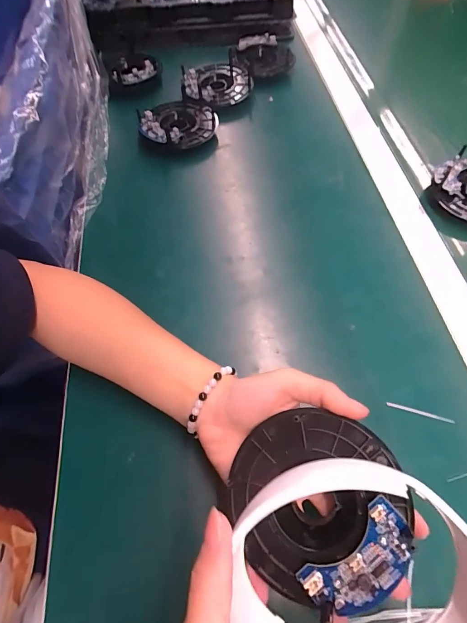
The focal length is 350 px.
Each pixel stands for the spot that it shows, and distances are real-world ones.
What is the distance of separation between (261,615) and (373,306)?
255 millimetres

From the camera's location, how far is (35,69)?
0.34 metres

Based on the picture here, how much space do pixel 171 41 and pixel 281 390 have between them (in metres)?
0.65

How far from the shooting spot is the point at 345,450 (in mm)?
208

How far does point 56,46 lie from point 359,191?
0.40 metres

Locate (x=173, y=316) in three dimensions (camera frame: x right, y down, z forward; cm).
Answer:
(-5.8, 0.4, 33.7)

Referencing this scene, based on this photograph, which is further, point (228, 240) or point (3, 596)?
point (228, 240)

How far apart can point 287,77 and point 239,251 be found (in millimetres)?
359

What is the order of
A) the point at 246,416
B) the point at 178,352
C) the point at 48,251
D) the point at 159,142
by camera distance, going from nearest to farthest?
the point at 246,416 → the point at 178,352 → the point at 48,251 → the point at 159,142

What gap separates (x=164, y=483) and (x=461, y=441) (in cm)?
23.3

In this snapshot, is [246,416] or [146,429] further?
[146,429]

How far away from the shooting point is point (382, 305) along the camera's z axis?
0.34 meters

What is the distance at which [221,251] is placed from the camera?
1.221 feet

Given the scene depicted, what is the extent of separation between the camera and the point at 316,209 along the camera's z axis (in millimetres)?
407

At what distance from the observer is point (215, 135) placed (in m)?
0.47

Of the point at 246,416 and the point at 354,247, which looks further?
the point at 354,247

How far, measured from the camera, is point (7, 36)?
0.49m

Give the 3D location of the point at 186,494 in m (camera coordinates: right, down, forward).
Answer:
(-0.036, 0.137, 0.265)

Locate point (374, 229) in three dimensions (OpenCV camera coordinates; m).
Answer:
(0.152, -0.088, 0.378)

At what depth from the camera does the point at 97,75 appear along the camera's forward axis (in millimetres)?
456

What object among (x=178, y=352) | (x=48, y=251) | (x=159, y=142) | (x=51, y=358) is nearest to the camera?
(x=178, y=352)

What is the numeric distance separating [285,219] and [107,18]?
50.7 centimetres

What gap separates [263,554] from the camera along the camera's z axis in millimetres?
206
